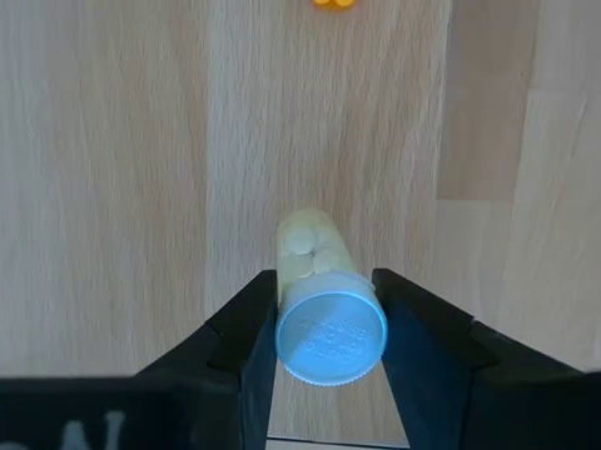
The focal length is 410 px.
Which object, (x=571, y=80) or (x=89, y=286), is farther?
(x=571, y=80)

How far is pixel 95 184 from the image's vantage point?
0.160 metres

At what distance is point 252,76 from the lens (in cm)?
15.2

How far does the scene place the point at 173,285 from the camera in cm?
16.4

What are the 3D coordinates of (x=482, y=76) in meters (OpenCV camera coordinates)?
(0.085, -0.069, 0.191)

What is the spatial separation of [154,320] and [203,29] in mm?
118

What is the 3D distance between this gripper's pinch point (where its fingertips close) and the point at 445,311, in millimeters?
36

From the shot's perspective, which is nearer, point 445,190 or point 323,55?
point 323,55

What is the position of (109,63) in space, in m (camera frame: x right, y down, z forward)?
(-0.074, -0.063, 0.153)

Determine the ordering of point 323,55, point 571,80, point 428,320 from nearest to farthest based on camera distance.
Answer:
point 428,320 < point 323,55 < point 571,80

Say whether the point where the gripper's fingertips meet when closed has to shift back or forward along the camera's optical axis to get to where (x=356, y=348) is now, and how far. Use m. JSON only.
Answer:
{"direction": "back", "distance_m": 0.018}

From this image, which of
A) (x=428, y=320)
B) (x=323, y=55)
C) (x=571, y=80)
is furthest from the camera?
(x=571, y=80)

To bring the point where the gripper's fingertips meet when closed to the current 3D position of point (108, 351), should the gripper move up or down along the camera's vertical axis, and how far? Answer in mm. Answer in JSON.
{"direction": "down", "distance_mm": 37}

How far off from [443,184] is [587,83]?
7.9cm

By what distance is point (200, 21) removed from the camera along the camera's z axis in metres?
0.150

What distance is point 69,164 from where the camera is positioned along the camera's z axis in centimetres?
15.9

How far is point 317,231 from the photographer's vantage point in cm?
14.3

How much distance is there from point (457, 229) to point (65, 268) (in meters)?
0.179

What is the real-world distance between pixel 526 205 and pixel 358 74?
11.0cm

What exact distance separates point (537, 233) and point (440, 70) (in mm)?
101

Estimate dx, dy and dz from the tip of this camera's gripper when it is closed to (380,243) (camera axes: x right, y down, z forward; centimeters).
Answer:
(2.5, -1.1, 4.8)

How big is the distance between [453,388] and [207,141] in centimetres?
12.4

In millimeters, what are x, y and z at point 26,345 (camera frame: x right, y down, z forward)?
(-119, 53, 170)

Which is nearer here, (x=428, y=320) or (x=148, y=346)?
(x=428, y=320)

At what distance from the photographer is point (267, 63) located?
0.151 metres

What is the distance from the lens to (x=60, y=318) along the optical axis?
0.168 metres

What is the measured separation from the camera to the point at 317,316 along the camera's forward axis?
0.298ft
